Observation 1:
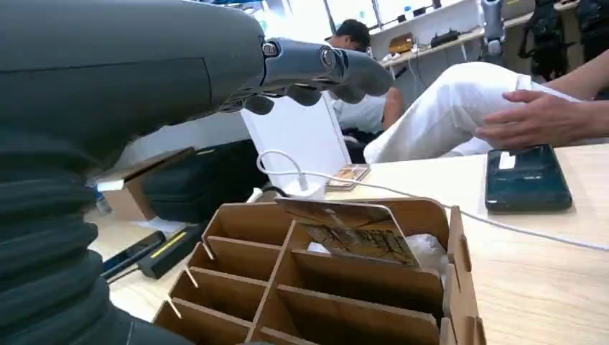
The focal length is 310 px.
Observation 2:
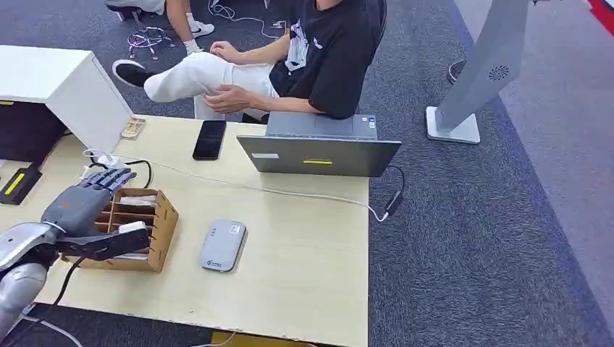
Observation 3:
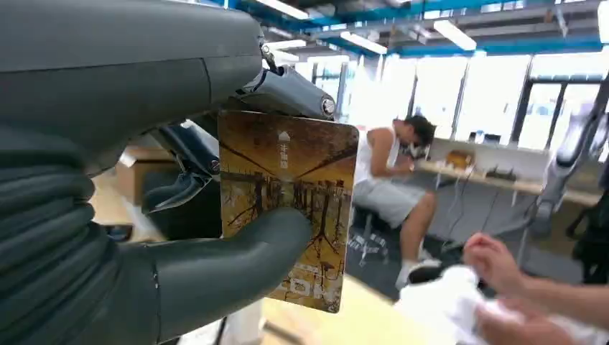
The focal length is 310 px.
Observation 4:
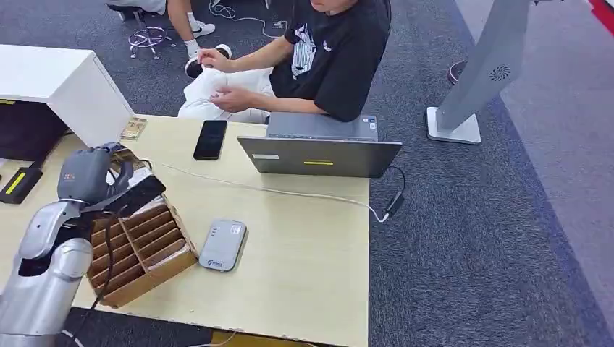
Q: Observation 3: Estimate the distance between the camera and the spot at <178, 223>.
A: 59.4 cm
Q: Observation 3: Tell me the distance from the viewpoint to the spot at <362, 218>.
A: 241.9 cm
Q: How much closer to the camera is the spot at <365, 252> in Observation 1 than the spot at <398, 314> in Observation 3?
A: 31.2 cm
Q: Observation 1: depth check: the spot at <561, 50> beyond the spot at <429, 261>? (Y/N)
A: Y
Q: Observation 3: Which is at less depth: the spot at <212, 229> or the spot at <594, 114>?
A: The spot at <212, 229>
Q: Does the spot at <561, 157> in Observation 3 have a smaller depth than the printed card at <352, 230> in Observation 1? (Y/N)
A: N
